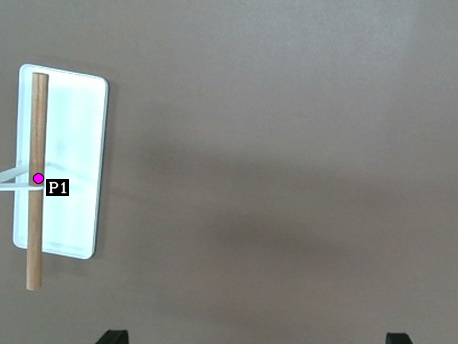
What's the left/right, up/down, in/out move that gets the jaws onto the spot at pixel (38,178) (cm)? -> 24.9 cm to the left, 3.6 cm up, 28.9 cm forward
